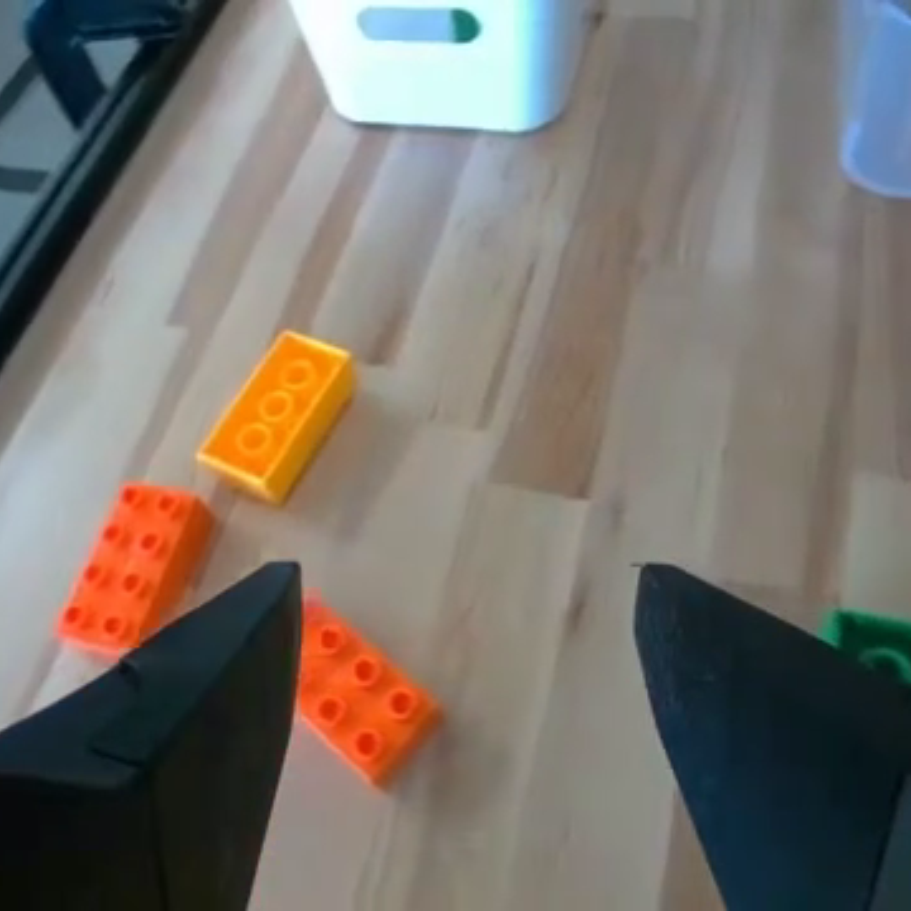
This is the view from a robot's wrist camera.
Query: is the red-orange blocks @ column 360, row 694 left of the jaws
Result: yes
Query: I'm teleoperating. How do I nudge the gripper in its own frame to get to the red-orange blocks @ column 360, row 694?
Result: left: 2.6 centimetres, down: 10.3 centimetres, forward: 12.3 centimetres
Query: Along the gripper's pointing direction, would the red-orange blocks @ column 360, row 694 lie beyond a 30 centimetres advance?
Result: no
